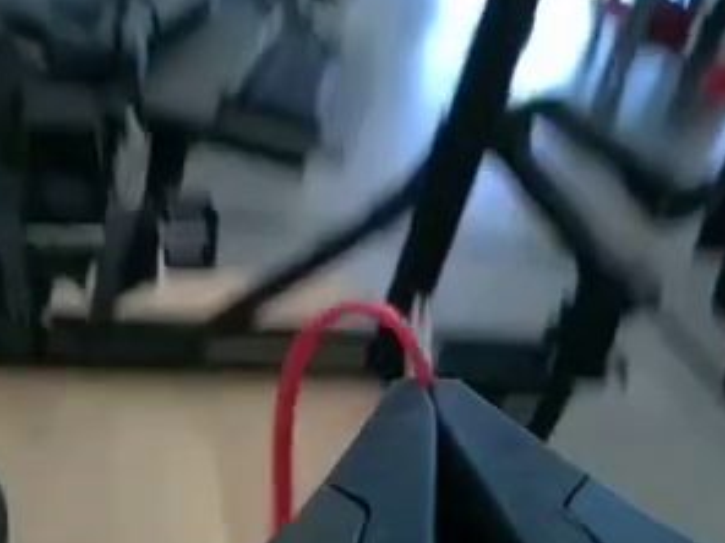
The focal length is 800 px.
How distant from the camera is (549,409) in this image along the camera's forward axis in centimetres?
97.0

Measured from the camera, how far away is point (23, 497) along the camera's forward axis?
618mm

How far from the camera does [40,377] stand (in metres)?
0.73

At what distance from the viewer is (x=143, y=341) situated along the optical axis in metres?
0.80

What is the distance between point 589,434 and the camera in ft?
7.91

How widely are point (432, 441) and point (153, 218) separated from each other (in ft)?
1.47

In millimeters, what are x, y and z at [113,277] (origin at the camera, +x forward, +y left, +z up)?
(488, 154, -4)

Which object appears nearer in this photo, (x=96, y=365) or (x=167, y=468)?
(x=167, y=468)

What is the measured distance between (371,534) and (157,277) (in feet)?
1.53

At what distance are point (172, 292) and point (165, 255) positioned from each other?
36.1 centimetres

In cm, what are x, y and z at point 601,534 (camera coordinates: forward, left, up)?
(6.5, -1.9, -2.1)

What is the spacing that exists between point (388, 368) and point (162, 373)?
0.24 m

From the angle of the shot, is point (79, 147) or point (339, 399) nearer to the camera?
point (79, 147)

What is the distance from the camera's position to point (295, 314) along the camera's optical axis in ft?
2.98

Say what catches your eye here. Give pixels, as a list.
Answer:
- red band (287, 419)

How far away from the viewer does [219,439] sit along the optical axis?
2.403 feet

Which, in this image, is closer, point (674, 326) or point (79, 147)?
point (79, 147)

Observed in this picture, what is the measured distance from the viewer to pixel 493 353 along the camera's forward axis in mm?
964
